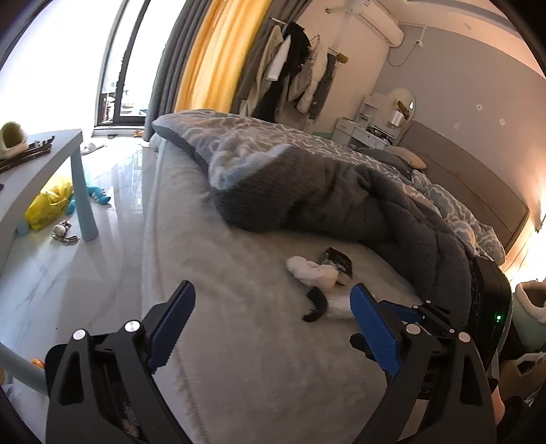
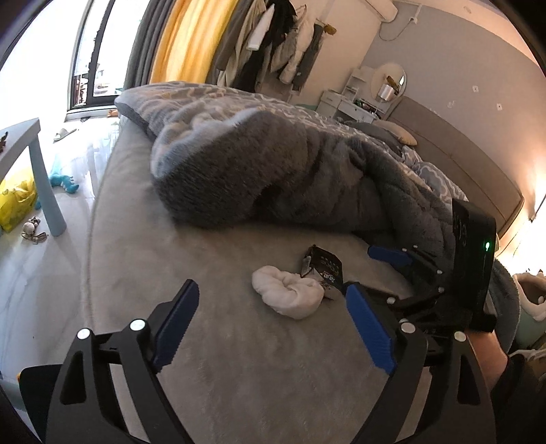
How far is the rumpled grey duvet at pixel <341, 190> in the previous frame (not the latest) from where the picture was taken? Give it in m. 0.370 m
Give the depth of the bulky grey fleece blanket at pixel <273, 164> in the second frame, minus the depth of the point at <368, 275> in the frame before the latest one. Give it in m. -0.161 m
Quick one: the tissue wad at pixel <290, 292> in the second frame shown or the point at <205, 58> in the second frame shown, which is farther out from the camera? the point at <205, 58> in the second frame shown
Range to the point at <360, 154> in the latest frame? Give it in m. 0.341 m
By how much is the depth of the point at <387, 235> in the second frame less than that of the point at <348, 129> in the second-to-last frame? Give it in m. 1.746 m
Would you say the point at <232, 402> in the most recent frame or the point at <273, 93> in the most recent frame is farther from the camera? the point at <273, 93> in the most recent frame
